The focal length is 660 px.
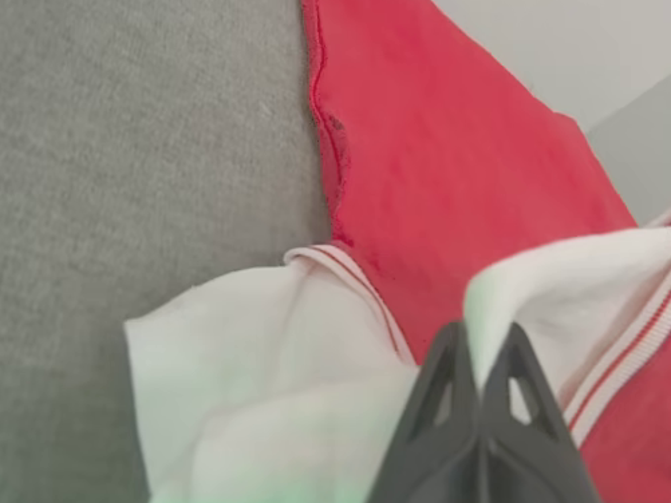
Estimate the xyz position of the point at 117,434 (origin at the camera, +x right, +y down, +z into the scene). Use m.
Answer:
(-0.048, 0.041, 0.166)

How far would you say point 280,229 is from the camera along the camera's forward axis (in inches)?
8.97

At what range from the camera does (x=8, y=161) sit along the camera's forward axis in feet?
0.597

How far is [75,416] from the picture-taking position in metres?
0.162

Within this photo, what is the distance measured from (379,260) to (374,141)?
0.209ft

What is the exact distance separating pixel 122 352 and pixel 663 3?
0.618 m

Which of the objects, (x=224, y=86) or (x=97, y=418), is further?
(x=224, y=86)

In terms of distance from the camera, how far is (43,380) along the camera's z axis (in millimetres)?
162

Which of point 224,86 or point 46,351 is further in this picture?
point 224,86

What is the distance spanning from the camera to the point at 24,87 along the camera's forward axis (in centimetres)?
19.5

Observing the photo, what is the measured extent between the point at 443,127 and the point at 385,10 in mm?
74

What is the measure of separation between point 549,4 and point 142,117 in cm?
50.4

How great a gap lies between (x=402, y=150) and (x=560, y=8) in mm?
405

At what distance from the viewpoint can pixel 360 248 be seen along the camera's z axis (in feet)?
0.788

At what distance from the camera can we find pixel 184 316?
0.172 meters

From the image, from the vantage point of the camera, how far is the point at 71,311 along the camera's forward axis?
0.567ft

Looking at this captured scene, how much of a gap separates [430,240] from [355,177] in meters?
0.041

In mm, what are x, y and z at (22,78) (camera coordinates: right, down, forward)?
(-82, -47, 196)

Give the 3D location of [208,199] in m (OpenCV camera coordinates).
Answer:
(-0.037, -0.016, 0.214)

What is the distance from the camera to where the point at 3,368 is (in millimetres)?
159

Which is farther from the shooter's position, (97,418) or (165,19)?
(165,19)
